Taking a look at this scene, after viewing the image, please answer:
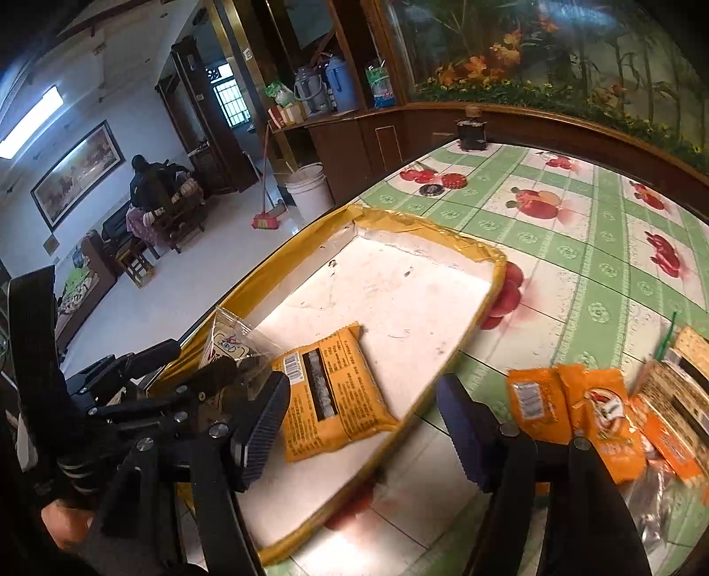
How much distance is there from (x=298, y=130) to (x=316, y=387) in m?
2.049

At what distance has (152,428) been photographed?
0.087 metres

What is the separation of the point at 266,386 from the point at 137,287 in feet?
11.147

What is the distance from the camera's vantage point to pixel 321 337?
0.234 m

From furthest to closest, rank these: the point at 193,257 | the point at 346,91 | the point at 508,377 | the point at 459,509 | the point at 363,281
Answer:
the point at 193,257
the point at 346,91
the point at 363,281
the point at 508,377
the point at 459,509

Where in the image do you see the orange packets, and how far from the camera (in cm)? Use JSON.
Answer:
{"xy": [576, 408], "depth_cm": 11.5}

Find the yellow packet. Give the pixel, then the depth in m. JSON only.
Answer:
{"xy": [328, 395], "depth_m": 0.175}

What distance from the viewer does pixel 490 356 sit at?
0.601 ft

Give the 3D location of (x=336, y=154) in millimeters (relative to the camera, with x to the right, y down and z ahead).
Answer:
(-148, -893, 1435)

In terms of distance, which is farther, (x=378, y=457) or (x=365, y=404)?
(x=365, y=404)

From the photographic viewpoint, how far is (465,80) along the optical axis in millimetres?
842

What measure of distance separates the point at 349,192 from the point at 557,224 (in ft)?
5.054

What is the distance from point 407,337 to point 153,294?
2806mm

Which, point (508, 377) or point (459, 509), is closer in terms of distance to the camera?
point (459, 509)

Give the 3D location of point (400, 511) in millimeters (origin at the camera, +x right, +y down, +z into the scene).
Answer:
(23, 124, 129)

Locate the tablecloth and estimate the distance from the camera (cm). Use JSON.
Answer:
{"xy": [576, 248], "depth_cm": 22.3}

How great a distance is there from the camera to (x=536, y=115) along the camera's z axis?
2.327 feet

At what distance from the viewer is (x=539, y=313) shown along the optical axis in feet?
0.631

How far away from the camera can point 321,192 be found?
177.4 centimetres

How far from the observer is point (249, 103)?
1.623 meters
